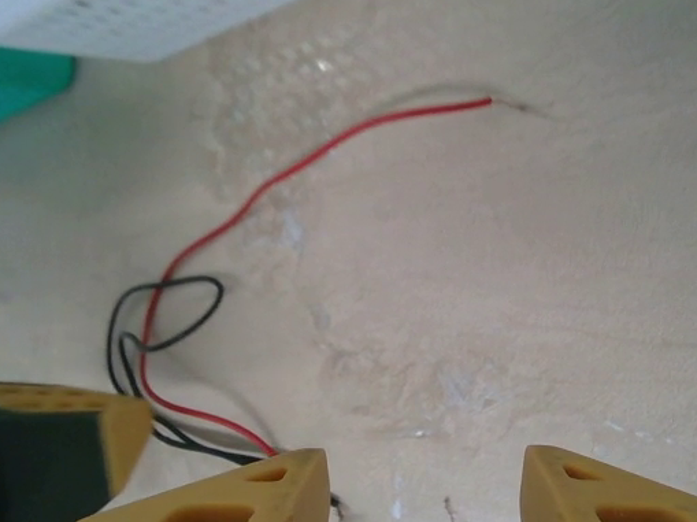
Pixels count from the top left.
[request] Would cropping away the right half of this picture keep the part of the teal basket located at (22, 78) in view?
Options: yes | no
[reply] yes
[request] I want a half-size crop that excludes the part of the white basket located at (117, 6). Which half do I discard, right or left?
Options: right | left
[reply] left
